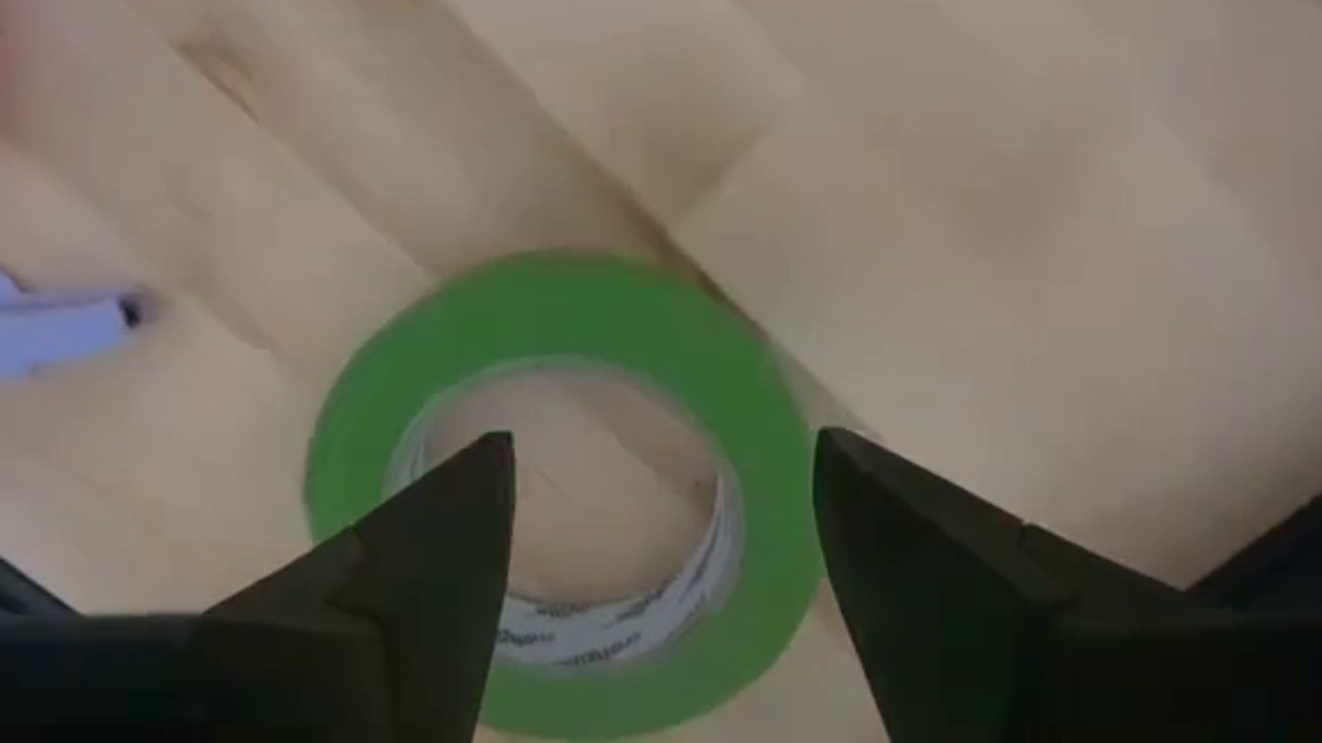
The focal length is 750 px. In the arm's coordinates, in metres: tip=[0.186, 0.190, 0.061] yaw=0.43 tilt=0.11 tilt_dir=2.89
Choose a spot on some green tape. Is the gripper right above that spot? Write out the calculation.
Green tape: pixel (539, 309)
Where the gripper would land: (672, 350)
Offset right in the image ≈ -0.028 m
Offset up in the image ≈ 0.008 m
Image right, in the arm's axes = (cos(yaw), sin(yaw)) = (cos(0.43), sin(0.43)) = (0.909, 0.417)
Image up, in the arm's axes = (-sin(yaw), cos(yaw)) = (-0.417, 0.909)
Move = offset right × image right + offset up × image up = -0.028 × (0.909, 0.417) + 0.008 × (-0.417, 0.909) = (-0.029, -0.004) m
New position = tip + move = (0.186, 0.190) + (-0.029, -0.004) = (0.157, 0.186) m
Length of the move = √((-0.029)² + (-0.004)²) = 0.029 m
Lined up (within 0.02 m)? 0.029 ≥ 0.02, so no
